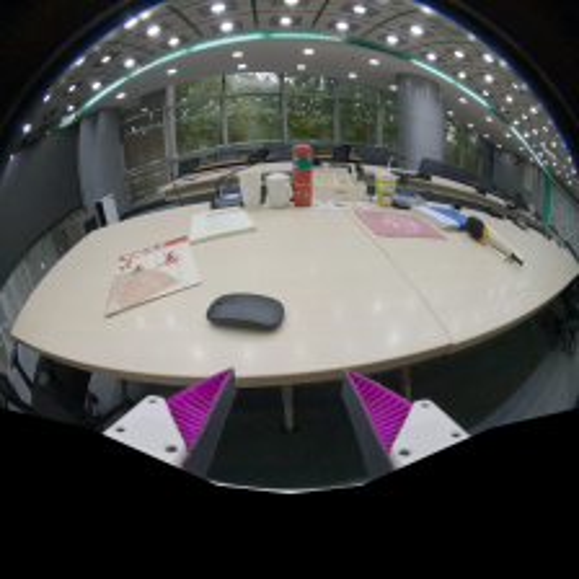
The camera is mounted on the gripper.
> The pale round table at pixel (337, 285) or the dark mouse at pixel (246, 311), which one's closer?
the dark mouse
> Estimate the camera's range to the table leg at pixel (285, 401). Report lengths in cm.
roughly 82.4cm
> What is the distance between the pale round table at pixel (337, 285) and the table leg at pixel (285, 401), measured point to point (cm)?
roughly 64.6cm
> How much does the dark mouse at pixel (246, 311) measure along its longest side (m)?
roughly 0.107m
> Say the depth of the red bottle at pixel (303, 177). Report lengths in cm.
roughly 69.9cm
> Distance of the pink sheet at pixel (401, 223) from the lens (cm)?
roughly 63.6cm
